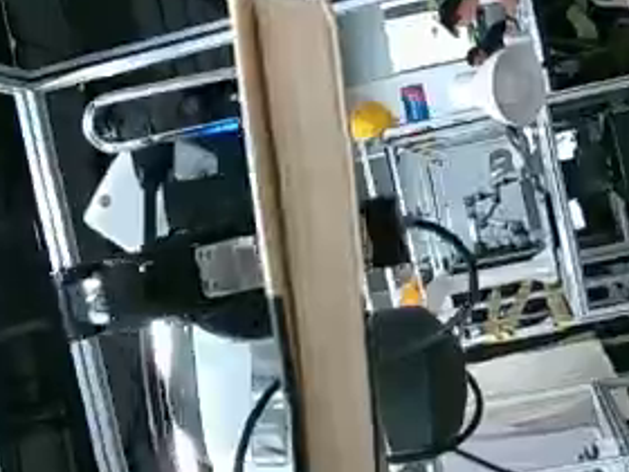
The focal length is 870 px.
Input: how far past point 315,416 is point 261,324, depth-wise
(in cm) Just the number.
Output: 15
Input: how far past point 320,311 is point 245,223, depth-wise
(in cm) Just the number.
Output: 18
